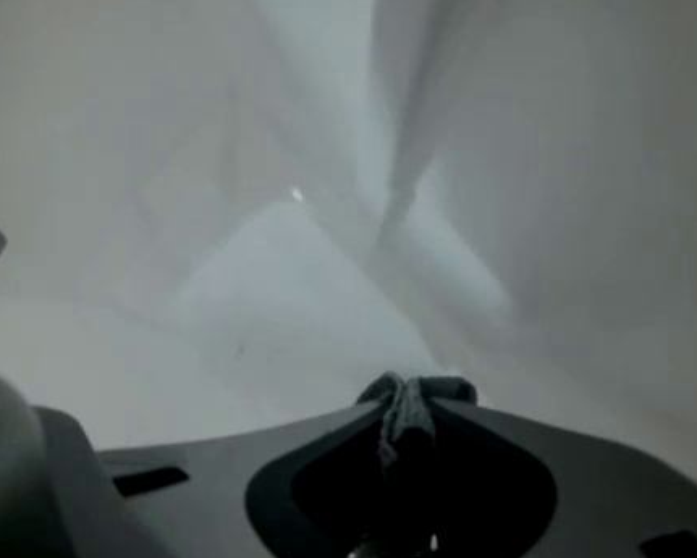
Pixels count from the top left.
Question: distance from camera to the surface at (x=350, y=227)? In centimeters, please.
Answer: 13.8

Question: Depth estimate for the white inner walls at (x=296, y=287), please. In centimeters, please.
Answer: 14.2

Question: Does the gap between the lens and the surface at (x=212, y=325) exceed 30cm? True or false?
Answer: false

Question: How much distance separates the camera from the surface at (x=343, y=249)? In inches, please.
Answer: 5.5

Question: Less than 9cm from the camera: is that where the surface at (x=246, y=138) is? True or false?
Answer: false

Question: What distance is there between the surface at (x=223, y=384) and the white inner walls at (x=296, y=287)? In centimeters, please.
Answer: 7.3

